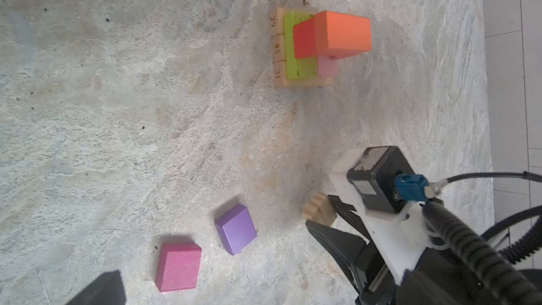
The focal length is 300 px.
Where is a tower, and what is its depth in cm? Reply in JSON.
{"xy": [320, 47], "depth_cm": 26.8}
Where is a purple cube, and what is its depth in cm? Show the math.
Location: (237, 230)
Edge pixels: (224, 212), (247, 244)
Size in pixels = sqrt((247 - 224)^2 + (244 - 212)^2) = 39 px
Actual size ≈ 3.5 cm
Distance from the camera = focal length * actual size / size in pixels = 300 * 3.5 / 39 = 26.9 cm
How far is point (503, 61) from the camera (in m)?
0.649
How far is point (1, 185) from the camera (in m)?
0.187
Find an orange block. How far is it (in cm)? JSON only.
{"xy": [343, 31], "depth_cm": 26.9}
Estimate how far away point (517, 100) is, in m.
0.638
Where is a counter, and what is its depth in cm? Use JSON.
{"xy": [35, 64], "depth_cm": 19.7}
